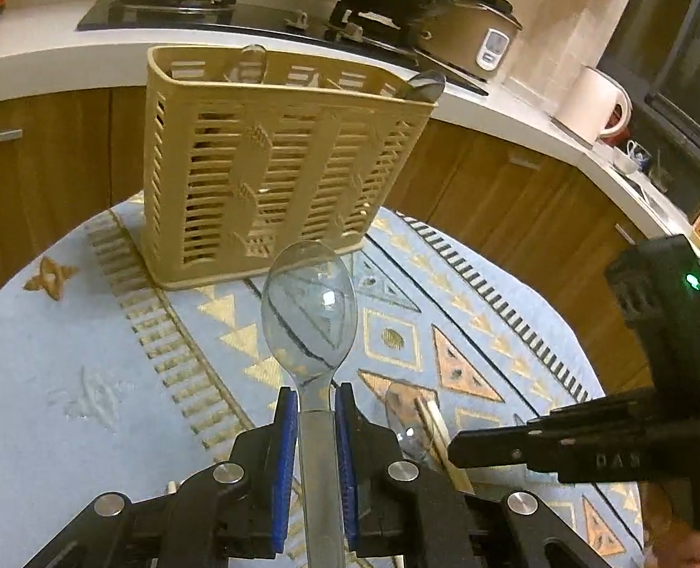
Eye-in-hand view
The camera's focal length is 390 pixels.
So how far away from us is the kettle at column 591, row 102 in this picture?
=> 908 mm
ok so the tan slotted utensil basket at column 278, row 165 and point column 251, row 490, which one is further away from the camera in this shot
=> the tan slotted utensil basket at column 278, row 165
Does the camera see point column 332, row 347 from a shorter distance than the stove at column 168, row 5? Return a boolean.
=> true
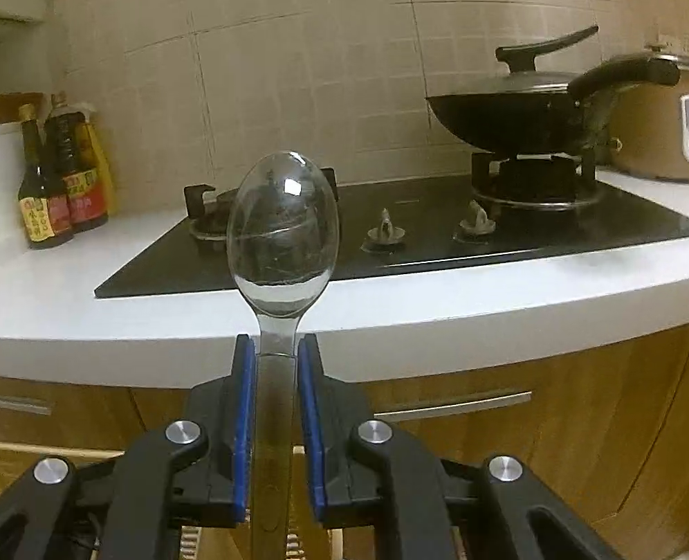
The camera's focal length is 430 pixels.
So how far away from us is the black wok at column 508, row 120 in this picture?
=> 503 mm
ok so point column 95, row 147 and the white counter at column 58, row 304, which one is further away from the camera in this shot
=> point column 95, row 147
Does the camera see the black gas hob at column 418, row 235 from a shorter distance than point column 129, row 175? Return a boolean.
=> true
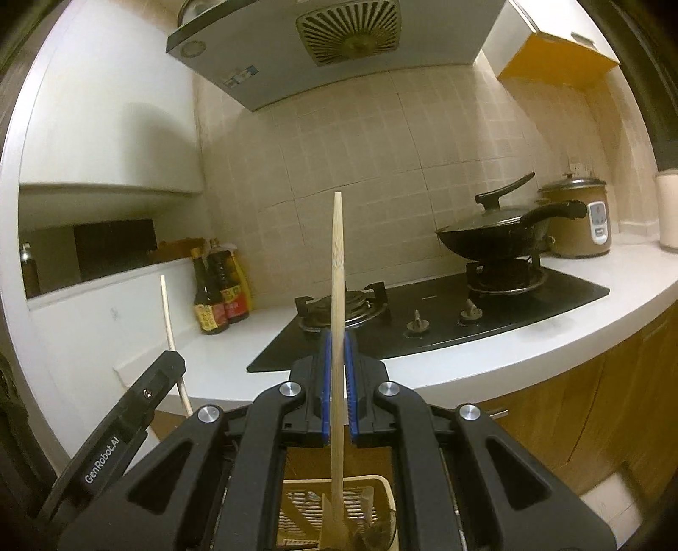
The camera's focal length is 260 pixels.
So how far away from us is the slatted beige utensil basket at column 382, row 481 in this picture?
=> 138 mm
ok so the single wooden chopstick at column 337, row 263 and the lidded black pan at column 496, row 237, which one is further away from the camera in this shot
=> the lidded black pan
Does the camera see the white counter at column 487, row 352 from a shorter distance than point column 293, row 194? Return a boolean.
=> true
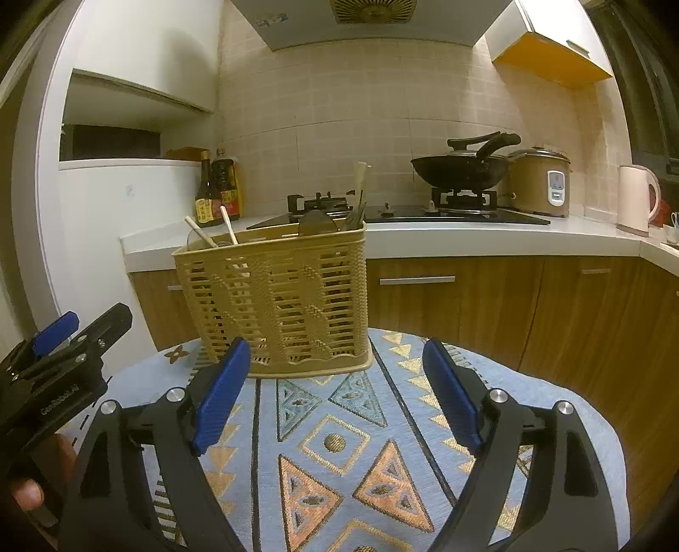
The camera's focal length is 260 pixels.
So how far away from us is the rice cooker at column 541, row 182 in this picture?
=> 662 mm
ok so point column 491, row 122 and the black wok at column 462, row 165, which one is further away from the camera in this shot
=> point column 491, row 122
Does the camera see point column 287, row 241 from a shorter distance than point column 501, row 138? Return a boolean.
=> true
